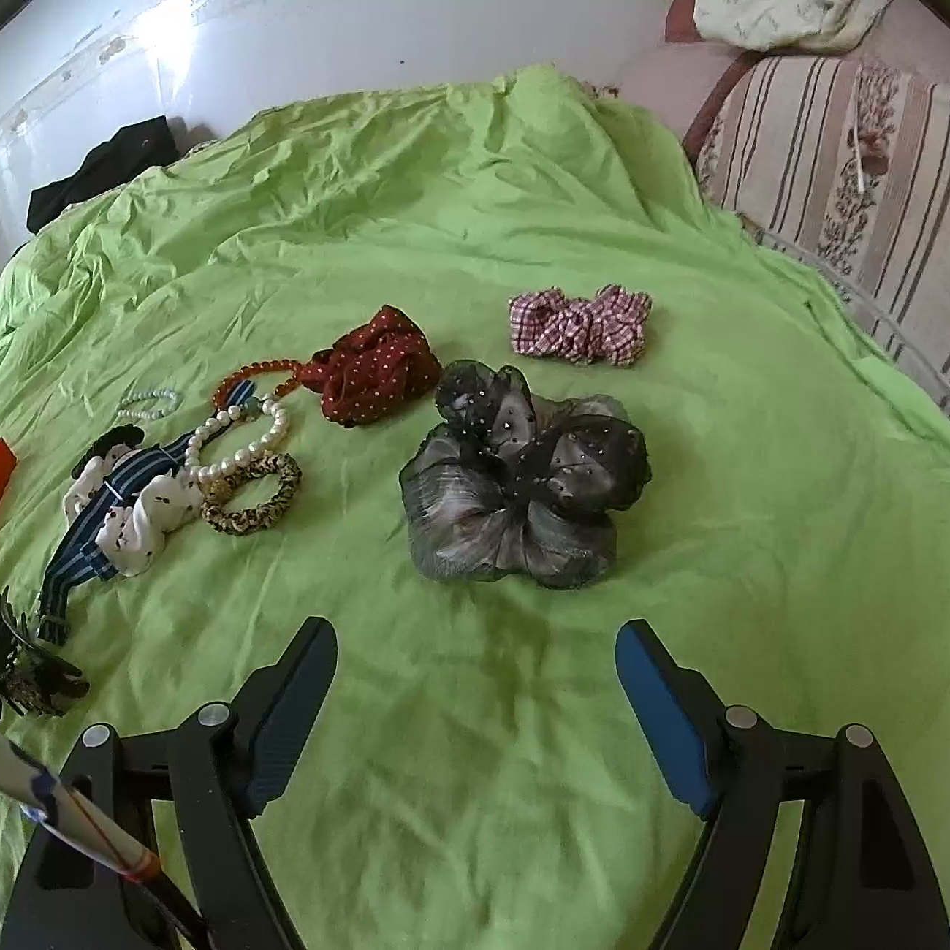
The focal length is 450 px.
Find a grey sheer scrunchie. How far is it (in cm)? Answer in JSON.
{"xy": [521, 498], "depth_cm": 15.8}
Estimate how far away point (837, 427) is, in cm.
21.2
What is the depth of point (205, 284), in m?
0.38
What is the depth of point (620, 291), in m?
0.27
